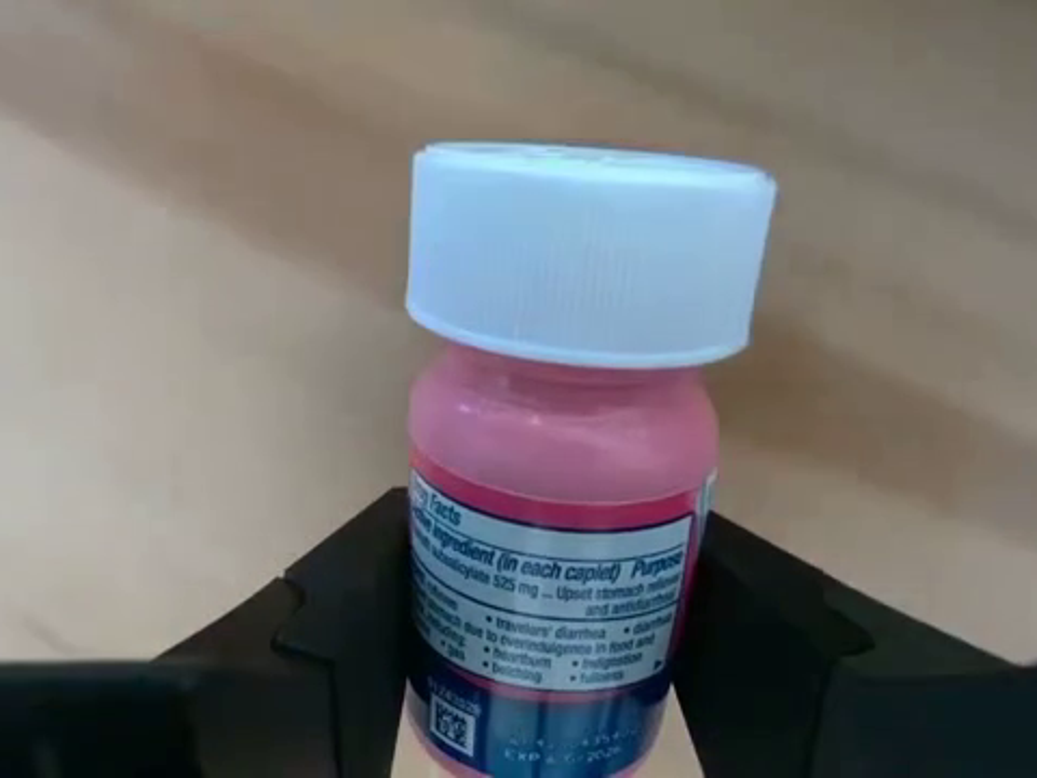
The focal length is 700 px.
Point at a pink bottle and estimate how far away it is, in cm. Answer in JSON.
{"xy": [590, 247], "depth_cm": 6.4}
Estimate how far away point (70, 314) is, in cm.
13.3
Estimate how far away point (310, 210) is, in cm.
12.0
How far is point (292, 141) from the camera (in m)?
0.118
